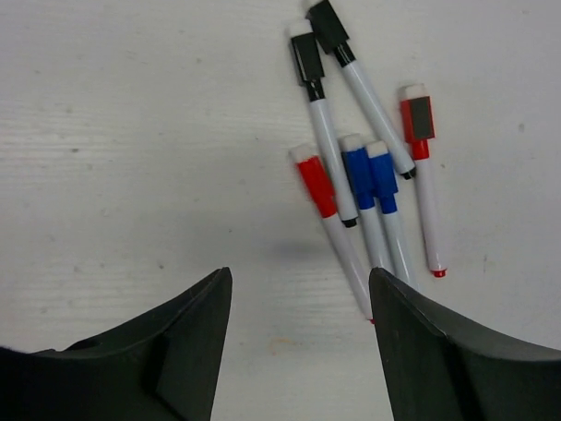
The gap between the jaw tips and the blue pen seen at (380,158) is about 8.1 centimeters.
